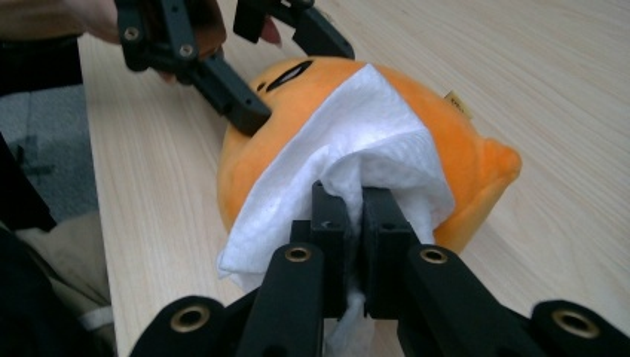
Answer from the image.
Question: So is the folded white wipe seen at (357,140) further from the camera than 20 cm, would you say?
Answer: Nope

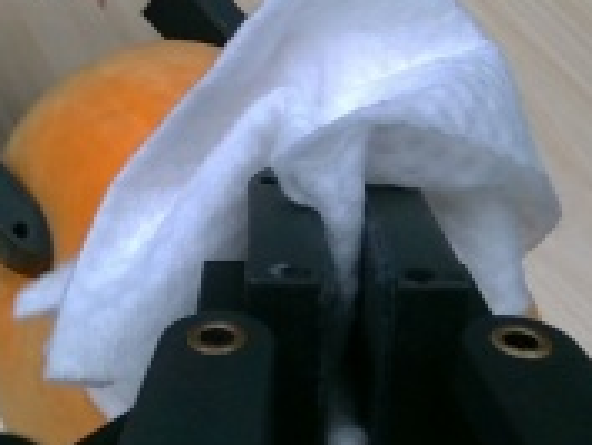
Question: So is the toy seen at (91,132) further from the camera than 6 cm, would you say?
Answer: Yep

